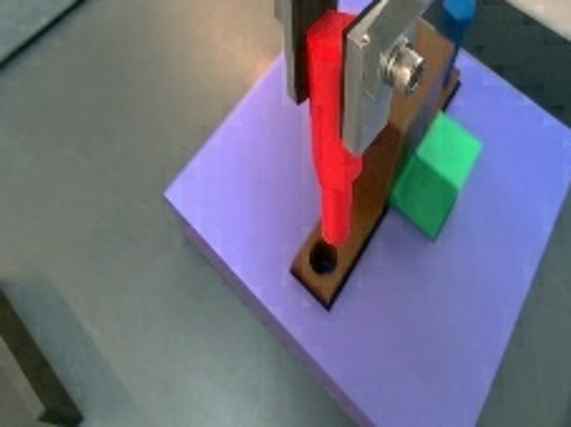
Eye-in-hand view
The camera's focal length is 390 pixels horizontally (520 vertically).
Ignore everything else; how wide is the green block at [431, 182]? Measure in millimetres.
Around 32 mm
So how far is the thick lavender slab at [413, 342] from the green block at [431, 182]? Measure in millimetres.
Around 77 mm
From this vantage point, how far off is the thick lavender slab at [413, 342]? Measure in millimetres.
Around 246 mm
